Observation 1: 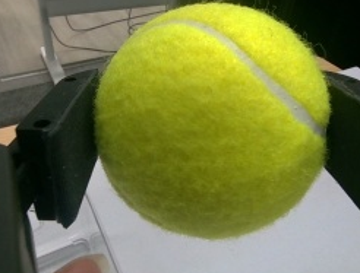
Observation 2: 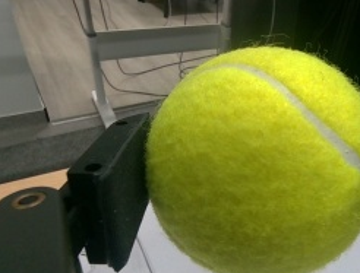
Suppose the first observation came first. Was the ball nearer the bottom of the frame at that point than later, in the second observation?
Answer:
no
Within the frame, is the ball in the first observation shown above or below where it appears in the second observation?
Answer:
above
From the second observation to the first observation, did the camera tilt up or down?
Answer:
down
